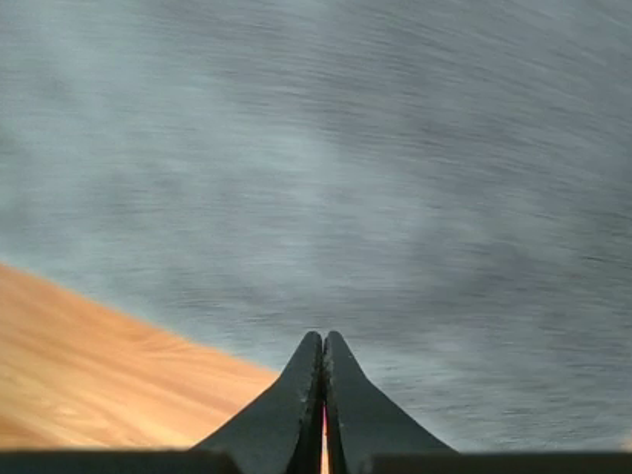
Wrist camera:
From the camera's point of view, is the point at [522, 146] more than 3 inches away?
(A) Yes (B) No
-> A
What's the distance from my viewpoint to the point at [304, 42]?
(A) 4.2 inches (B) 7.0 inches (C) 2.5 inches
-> B
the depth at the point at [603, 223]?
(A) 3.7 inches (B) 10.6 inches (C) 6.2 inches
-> C
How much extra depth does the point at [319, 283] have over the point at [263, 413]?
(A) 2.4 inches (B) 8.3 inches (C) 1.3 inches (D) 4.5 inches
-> D
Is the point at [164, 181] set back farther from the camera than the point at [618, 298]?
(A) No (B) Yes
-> B
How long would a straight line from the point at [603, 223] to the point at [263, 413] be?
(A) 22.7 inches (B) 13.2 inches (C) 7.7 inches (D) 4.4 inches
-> D
